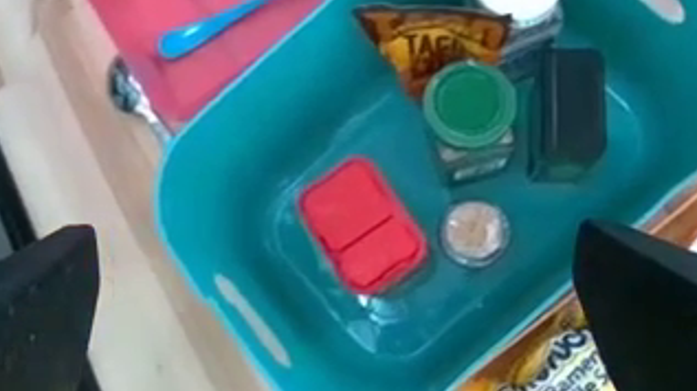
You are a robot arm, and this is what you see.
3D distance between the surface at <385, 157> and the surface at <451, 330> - 11 centimetres
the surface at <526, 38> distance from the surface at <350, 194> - 12 centimetres
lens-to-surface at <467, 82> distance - 36 centimetres
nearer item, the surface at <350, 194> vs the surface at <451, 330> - the surface at <350, 194>
